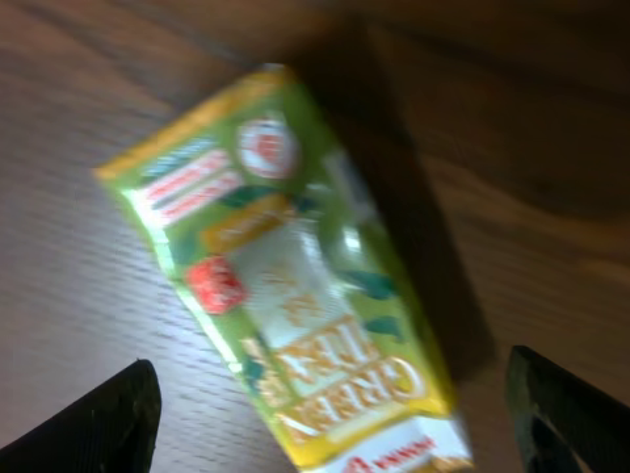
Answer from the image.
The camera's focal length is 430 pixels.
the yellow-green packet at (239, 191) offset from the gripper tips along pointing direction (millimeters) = 34
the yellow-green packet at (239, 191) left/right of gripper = left
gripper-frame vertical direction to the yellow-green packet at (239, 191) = up
